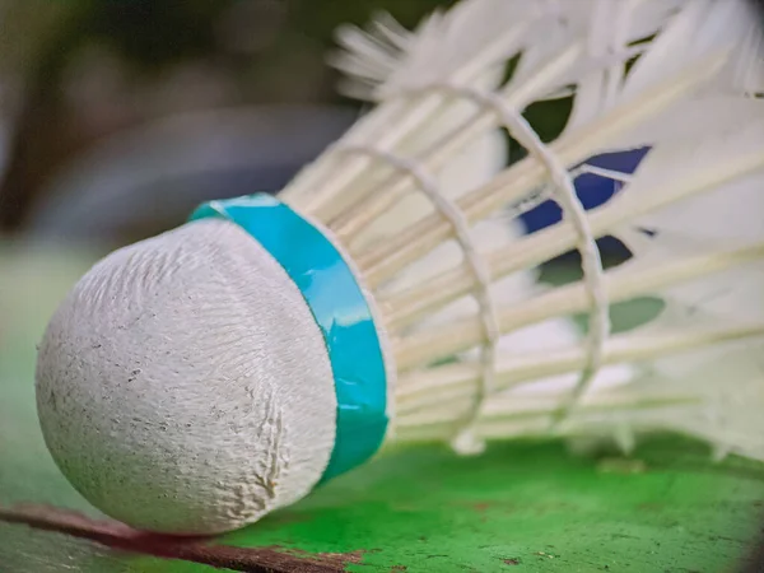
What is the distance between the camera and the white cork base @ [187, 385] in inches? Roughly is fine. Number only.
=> 4
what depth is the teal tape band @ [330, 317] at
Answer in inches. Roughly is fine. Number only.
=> 4
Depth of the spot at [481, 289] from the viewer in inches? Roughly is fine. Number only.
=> 4
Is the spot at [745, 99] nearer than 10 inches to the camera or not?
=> Yes
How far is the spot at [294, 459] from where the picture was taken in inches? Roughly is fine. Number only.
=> 4
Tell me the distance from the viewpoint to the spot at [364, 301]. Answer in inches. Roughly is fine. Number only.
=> 4
